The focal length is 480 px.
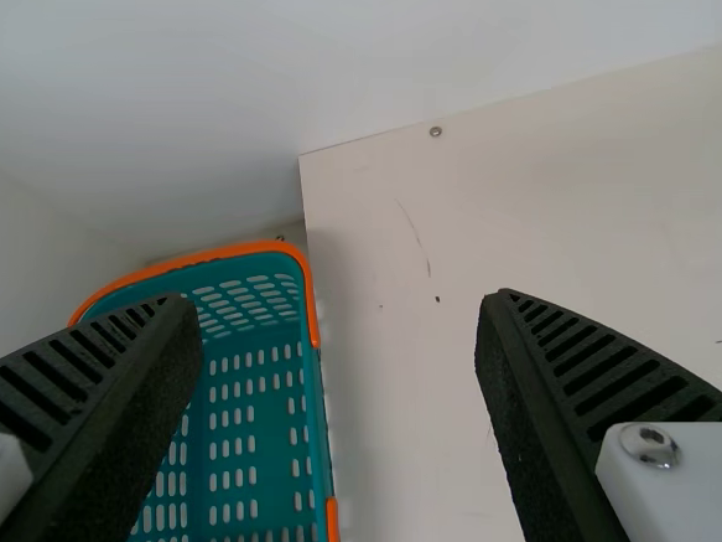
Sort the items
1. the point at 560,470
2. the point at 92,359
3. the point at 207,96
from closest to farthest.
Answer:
the point at 560,470 → the point at 92,359 → the point at 207,96

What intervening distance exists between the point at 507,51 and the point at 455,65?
2.22 inches

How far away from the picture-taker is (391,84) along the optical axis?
524 mm

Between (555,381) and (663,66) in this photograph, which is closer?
(555,381)

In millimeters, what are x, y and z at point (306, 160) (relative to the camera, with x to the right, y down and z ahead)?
(-68, -137, 601)

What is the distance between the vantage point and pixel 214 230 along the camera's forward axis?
2.364 feet

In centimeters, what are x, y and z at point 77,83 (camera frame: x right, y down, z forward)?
(-27.7, -18.3, 47.0)

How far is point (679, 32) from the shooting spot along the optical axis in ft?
1.657

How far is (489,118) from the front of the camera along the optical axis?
0.562 metres

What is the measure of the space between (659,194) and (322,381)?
38.6 cm

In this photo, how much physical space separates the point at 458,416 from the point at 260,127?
0.377 meters

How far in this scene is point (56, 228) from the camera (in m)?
0.610

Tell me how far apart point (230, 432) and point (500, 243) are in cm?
41.1

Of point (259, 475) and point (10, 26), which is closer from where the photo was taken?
point (10, 26)

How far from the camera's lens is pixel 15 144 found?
0.525 meters

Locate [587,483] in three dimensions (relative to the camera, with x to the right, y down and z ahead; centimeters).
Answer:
(3.3, 3.0, 6.9)

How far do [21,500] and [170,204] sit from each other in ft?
2.081

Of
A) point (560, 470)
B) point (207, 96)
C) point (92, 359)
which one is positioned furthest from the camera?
point (207, 96)

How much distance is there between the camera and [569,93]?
550 mm

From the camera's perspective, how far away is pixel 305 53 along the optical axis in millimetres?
475

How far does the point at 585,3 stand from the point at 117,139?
512 mm

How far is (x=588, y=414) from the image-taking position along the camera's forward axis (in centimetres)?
7.9
